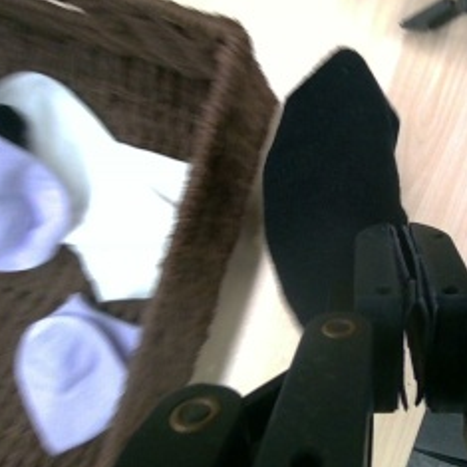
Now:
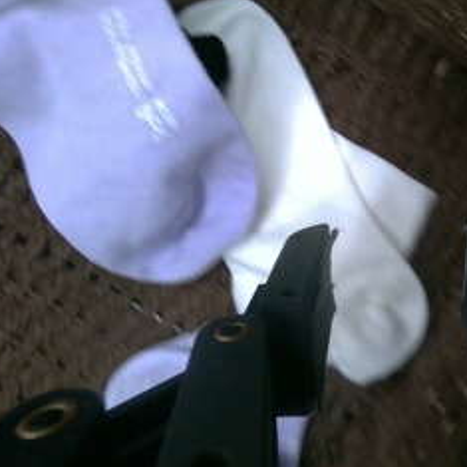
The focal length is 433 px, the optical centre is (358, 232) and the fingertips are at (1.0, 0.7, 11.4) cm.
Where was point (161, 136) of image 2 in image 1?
out of view
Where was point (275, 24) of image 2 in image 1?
[58, 84]
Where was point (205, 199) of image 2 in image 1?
[33, 207]
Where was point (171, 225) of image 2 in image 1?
[12, 229]
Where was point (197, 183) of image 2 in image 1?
[22, 198]
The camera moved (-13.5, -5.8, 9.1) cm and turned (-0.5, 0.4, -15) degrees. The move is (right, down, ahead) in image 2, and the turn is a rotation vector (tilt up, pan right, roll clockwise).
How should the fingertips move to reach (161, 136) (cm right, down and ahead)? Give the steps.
Same point in image 1: out of view, so can't triangulate
Depth ≈ 15.0 cm
Right of the camera = (x − centre x) × depth / focal length = (161 − 358) × 15.0 / 433 = -6.8 cm
Down from the camera = (y − centre y) × depth / focal length = (136 − 232) × 15.0 / 433 = -3.3 cm
From the fingertips = (right, down, depth) − fingertips = (-6.8, -3.3, 15.0) − (1.0, 0.7, 11.4) = (-7.8, -4.0, 3.6) cm
Between the fingers? no
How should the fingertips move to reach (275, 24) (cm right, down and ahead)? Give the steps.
Same point in image 1: (58, 84)
Lens distortion: small
Without the rotation = (58, 84) rotated by (0.5, -0.4, 15) degrees = (102, 5)
Disparity in x = 102 − 275 = -173 px
Pixels from centre = 102 − 358 = -256 px
Depth = (focal length × move right − pixels from centre × move ahead) / disparity = (433 × (-13.5) − (-256) × 9.1) / (-173) = (-5845.5 − (-2329.6)) / (-173) = -3515.9 / (-173) = 20.3 cm
Right of the camera = (x − centre x) × depth / focal length = (275 − 358) × 20.3 / 433 = -3.9 cm
Down from the camera = (y − centre y) × depth / focal length = (24 − 232) × 20.3 / 433 = -9.8 cm
From the fingertips = (right, down, depth) − fingertips = (-3.9, -9.8, 20.3) − (1.0, 0.7, 11.4) = (-4.9, -10.5, 8.9) cm
Between the fingers? no
